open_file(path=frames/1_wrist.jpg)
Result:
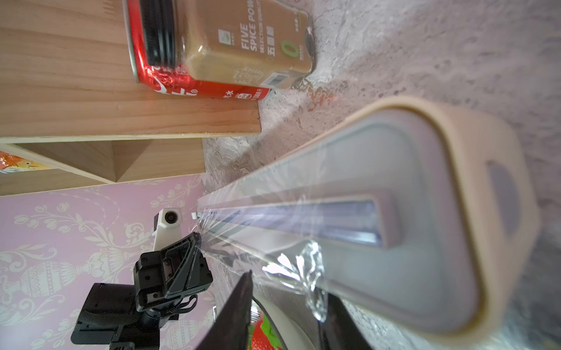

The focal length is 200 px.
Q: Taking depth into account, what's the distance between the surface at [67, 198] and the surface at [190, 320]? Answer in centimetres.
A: The surface at [190, 320] lies at a distance from the surface at [67, 198] of about 50.5 cm.
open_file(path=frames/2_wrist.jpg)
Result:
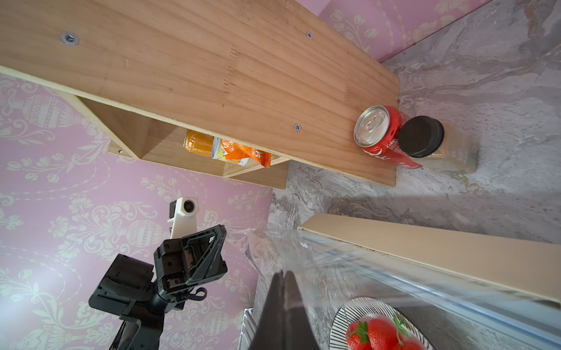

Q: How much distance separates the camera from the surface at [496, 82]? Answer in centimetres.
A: Along the camera's viewing axis, the surface at [496, 82] is 25.1 cm out.
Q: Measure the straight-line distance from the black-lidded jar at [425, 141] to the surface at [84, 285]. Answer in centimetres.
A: The actual distance between the black-lidded jar at [425, 141] and the surface at [84, 285] is close to 84.8 cm.
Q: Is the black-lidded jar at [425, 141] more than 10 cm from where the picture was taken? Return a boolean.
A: True
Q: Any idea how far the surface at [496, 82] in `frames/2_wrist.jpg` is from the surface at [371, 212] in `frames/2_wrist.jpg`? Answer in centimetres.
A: Going straight from the surface at [496, 82] in `frames/2_wrist.jpg` to the surface at [371, 212] in `frames/2_wrist.jpg` covers 23.8 cm.
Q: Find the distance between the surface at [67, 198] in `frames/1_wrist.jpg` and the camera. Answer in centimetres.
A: The depth of the surface at [67, 198] in `frames/1_wrist.jpg` is 52.7 cm.
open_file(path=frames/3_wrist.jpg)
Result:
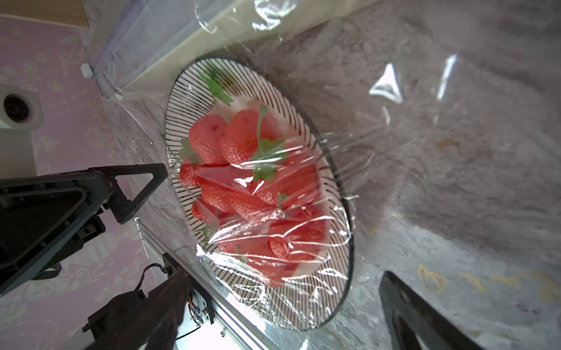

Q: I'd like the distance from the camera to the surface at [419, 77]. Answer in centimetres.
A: From the viewpoint of this photo, the surface at [419, 77] is 9.3 cm away.
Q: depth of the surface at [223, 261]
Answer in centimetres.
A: In camera coordinates, the surface at [223, 261] has a depth of 17.3 cm.
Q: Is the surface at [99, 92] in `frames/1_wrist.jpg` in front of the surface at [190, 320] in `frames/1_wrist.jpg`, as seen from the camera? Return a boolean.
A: True
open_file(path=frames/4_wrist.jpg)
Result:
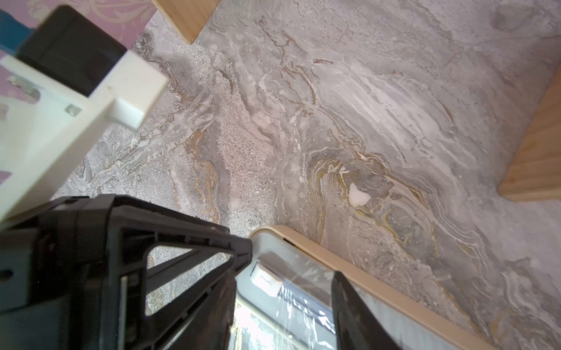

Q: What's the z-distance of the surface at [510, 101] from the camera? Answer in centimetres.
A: The camera sees the surface at [510, 101] at a depth of 17.8 cm.
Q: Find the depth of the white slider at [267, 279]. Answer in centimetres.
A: The depth of the white slider at [267, 279] is 13.2 cm.
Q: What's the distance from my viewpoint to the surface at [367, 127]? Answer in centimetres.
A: The distance between the camera and the surface at [367, 127] comes out to 20.0 cm.
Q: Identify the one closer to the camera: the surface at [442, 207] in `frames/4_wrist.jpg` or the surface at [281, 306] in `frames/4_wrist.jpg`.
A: From the camera's viewpoint, the closer of the surface at [442, 207] in `frames/4_wrist.jpg` and the surface at [281, 306] in `frames/4_wrist.jpg` is the surface at [281, 306] in `frames/4_wrist.jpg`.
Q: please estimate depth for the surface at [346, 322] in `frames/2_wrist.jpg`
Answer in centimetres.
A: The surface at [346, 322] in `frames/2_wrist.jpg` sits 34.2 cm from the camera.
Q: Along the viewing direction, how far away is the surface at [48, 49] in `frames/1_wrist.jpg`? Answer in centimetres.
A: The camera is separated from the surface at [48, 49] in `frames/1_wrist.jpg` by 15.1 cm.
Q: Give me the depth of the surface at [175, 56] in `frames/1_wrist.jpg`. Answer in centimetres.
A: Looking through the camera, the surface at [175, 56] in `frames/1_wrist.jpg` is about 10.8 cm away.
